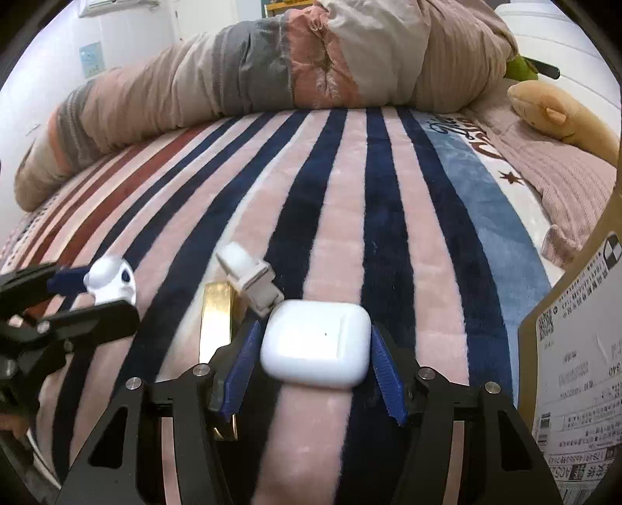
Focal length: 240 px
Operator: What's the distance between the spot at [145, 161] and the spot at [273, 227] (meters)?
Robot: about 0.358 meters
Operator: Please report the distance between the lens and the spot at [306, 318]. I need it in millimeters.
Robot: about 109 millimeters
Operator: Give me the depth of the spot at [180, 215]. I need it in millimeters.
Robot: about 198 millimeters
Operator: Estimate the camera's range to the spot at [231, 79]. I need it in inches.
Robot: about 13.1 inches
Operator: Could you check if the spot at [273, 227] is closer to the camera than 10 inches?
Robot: yes
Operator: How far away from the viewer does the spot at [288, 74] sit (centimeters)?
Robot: about 33.2 centimeters
